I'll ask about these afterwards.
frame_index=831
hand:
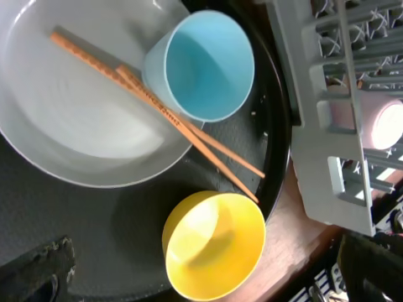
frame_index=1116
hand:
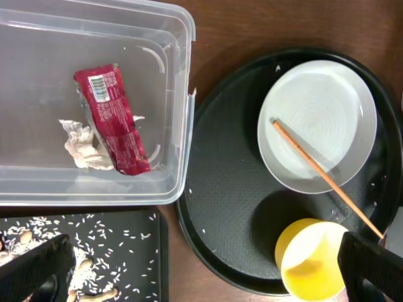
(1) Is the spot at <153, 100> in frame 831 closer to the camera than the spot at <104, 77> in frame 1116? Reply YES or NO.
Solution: YES
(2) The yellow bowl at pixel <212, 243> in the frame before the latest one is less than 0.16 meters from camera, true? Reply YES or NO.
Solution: NO
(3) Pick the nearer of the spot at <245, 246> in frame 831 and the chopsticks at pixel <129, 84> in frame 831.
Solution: chopsticks at pixel <129, 84> in frame 831
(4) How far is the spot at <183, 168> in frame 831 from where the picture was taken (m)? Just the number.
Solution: 0.304
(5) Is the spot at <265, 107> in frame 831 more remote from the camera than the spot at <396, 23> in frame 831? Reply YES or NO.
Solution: NO
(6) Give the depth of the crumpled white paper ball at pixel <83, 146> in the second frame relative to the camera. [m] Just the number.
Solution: 0.319
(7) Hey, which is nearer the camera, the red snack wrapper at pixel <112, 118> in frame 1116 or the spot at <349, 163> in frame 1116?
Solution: red snack wrapper at pixel <112, 118> in frame 1116
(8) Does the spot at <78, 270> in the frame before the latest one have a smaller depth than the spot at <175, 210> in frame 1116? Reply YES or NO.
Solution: YES
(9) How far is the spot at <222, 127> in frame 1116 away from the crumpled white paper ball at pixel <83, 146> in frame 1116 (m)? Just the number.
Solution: 0.176
